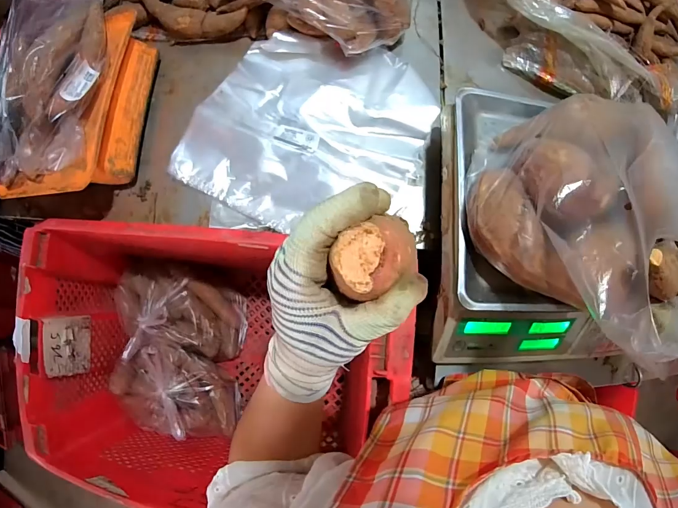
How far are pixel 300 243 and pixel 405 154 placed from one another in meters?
0.33

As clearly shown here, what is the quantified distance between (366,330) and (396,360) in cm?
23.7

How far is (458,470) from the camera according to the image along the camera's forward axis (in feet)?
0.68

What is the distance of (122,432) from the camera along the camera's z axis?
0.60m

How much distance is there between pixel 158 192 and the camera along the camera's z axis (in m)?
0.49

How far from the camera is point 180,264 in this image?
672mm

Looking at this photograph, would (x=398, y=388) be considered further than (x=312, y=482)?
Yes

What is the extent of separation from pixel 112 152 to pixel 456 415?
506 millimetres

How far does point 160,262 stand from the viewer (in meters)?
0.67

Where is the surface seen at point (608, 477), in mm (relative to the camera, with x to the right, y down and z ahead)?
(179, 153, 172)

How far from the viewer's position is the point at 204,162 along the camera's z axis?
480mm

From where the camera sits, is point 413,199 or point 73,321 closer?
point 413,199

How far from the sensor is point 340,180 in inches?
18.20

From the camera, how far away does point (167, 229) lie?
45.0 cm

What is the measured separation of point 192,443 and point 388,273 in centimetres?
67.8

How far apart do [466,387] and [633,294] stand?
0.659 ft

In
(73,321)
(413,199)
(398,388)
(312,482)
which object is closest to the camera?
(312,482)

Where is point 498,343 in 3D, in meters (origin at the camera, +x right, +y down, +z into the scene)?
(0.192, 0.109, 0.419)

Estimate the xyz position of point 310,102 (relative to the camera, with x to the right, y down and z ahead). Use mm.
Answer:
(-41, -209, 491)

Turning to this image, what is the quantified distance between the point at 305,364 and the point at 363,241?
10.0 centimetres

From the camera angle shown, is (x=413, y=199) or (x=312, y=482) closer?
(x=312, y=482)

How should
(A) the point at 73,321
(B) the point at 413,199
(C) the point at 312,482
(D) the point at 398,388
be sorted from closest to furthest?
(C) the point at 312,482, (D) the point at 398,388, (B) the point at 413,199, (A) the point at 73,321

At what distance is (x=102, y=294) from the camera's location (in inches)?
26.84
